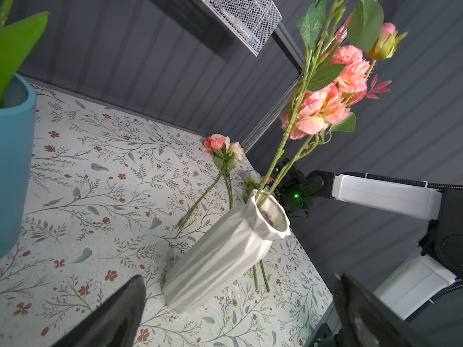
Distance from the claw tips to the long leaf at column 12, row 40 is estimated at 22cm.
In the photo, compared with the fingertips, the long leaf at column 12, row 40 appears higher.
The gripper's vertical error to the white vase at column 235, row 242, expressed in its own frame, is 10cm down.
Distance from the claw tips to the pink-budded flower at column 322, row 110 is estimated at 20cm.
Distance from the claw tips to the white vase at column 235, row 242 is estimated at 16cm.
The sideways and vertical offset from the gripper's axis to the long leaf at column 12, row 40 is 16cm left and 11cm up.
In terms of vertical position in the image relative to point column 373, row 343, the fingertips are further up.
